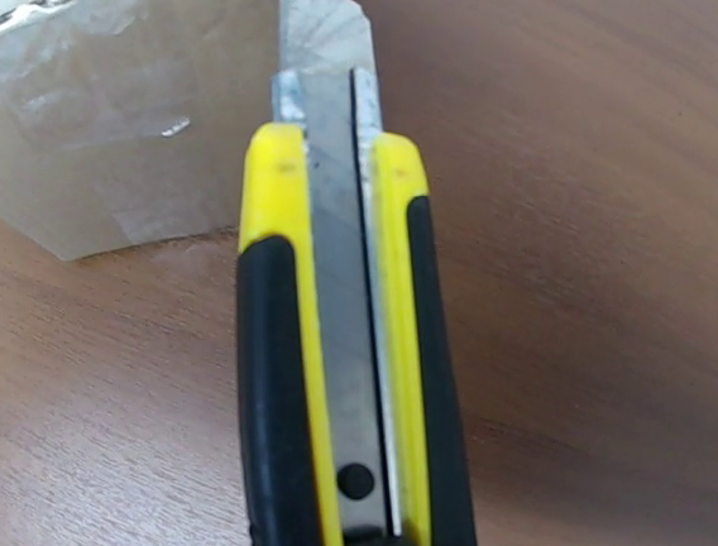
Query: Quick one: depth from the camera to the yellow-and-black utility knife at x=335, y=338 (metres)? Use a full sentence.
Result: The yellow-and-black utility knife at x=335, y=338 sits 0.074 m from the camera.
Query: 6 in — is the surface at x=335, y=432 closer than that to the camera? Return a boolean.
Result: true
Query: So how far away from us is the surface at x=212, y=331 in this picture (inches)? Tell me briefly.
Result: The surface at x=212, y=331 sits 9.1 in from the camera.
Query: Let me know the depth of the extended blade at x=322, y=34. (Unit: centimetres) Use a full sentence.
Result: Looking through the camera, the extended blade at x=322, y=34 is about 9.0 cm away.
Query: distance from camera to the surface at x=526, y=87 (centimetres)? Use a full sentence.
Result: In this image, the depth of the surface at x=526, y=87 is roughly 27.5 cm.
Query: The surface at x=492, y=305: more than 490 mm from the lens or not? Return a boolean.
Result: false
